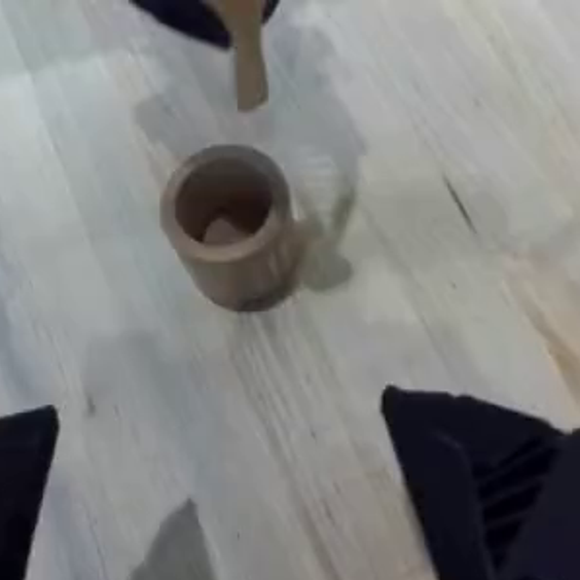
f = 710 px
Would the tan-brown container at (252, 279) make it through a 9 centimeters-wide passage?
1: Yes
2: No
1
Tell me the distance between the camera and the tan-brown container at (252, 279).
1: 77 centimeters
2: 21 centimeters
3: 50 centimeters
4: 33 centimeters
4
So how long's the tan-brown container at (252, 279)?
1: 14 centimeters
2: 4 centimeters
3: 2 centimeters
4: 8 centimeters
4
